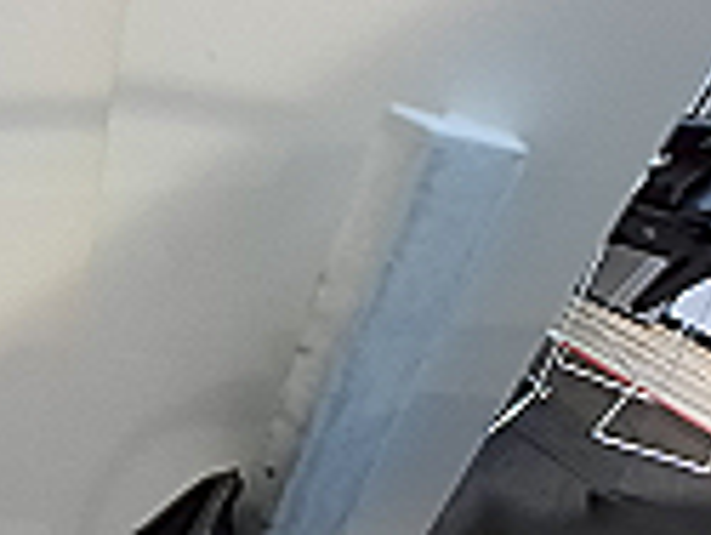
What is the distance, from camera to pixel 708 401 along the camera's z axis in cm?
255.7

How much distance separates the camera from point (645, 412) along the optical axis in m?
2.350

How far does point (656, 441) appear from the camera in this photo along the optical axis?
7.113ft

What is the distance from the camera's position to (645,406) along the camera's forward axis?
7.901 ft

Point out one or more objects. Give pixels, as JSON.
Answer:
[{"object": "white wardrobe panel", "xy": [59, 258]}, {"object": "raised white vertical bar", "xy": [406, 327]}]

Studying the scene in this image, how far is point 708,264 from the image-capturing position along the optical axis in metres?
0.436

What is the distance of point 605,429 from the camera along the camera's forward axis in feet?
6.939

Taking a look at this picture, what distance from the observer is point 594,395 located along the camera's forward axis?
2332mm
